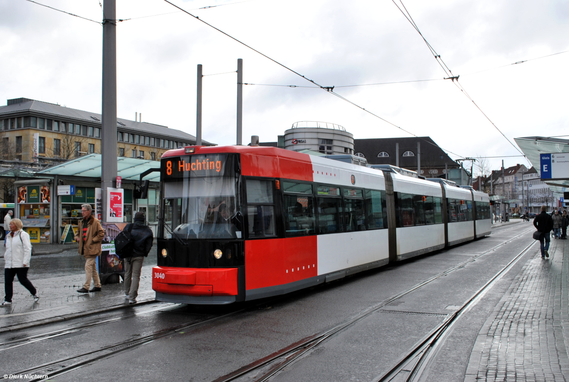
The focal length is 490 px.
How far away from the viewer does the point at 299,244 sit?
31.3 ft

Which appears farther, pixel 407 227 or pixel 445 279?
pixel 407 227

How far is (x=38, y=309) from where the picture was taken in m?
8.53

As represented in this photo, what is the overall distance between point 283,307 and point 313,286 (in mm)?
2341

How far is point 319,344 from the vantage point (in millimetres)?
6285

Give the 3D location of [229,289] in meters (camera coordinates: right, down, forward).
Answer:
(-0.90, 1.60, 7.96)

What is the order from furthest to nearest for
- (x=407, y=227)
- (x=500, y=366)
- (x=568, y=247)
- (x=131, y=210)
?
(x=131, y=210) → (x=568, y=247) → (x=407, y=227) → (x=500, y=366)

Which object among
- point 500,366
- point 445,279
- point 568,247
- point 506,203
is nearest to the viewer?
point 500,366

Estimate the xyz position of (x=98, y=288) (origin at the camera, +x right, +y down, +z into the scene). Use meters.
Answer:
(-3.92, 2.05, 10.37)

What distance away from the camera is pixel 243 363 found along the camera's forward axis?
552 centimetres

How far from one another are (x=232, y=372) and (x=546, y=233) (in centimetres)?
1459

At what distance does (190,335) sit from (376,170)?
9046mm

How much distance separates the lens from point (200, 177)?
27.8 feet

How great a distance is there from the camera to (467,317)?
7.80m

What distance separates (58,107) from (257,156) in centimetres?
7584

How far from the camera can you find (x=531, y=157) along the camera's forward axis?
21.5 meters

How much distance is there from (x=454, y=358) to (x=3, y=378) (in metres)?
4.87

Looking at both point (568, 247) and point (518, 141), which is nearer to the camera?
point (518, 141)

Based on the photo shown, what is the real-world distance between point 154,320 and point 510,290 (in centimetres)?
720

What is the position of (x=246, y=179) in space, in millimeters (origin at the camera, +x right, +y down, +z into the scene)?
(-647, -199, 8469)

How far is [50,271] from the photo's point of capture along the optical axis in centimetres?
1426

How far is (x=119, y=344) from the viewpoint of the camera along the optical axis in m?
6.25

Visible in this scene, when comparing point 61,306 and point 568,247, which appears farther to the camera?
point 568,247
